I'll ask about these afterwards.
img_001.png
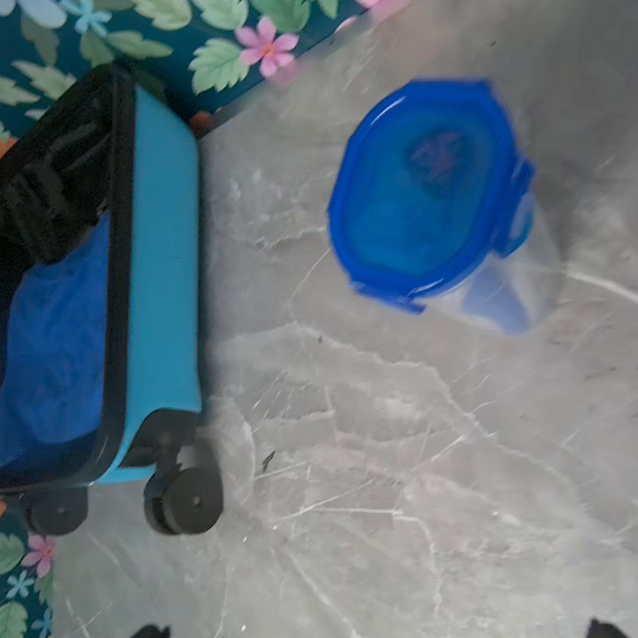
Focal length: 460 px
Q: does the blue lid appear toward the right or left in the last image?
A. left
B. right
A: B.
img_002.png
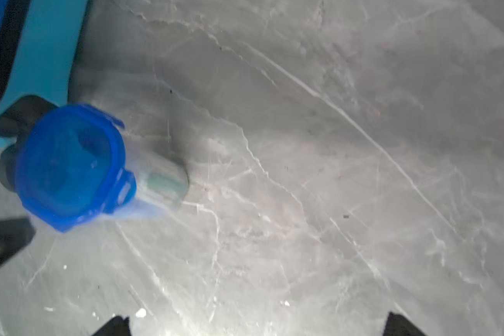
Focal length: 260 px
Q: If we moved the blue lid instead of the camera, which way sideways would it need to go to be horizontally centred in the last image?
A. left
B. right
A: B.
